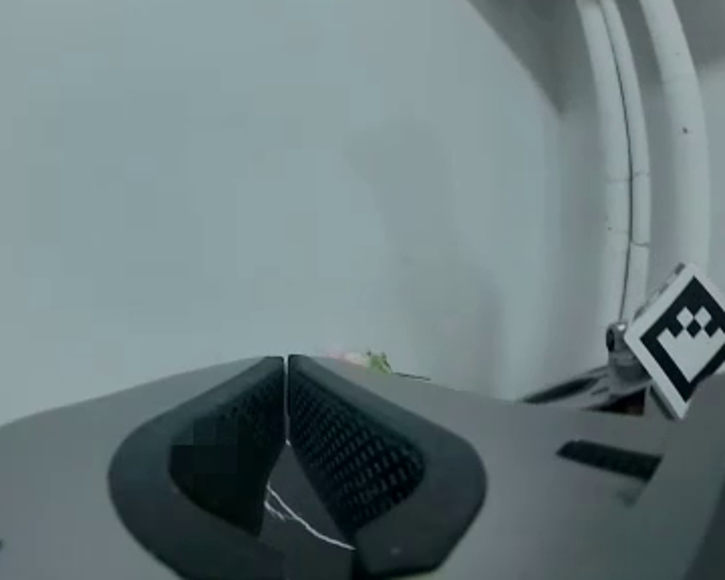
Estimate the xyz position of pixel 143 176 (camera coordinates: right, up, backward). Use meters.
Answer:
(-0.499, 0.246, -0.548)

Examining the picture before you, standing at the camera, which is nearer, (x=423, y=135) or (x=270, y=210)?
(x=270, y=210)

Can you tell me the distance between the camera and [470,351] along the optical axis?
3.317 feet

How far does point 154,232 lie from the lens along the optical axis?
1.930ft

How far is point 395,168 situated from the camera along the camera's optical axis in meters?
0.786

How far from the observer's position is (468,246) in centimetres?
92.9

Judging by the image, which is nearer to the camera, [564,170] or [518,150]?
[518,150]

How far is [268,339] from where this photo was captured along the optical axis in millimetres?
750

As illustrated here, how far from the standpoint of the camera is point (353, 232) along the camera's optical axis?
0.774 metres

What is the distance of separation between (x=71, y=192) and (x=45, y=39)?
1.537 feet

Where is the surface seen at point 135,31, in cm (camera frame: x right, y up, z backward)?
(-54.6, 63.3, -43.9)

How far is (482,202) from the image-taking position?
92.2cm

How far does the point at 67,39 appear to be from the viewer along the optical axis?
364 mm

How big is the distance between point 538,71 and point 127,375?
1.688 metres

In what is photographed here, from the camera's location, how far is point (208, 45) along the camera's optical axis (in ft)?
1.722

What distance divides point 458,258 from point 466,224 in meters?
0.104

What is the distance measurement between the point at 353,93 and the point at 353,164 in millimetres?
196

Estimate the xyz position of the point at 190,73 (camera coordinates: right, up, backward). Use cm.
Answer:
(-39.9, 51.3, -52.8)

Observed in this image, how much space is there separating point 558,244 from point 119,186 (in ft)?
4.672

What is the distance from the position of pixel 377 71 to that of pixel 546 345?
3.745 ft

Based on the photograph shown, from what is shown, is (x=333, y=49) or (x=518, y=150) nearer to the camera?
(x=333, y=49)

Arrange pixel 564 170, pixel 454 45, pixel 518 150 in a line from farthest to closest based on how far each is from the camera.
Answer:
1. pixel 564 170
2. pixel 518 150
3. pixel 454 45

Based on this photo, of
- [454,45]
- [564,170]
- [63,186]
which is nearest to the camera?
[63,186]
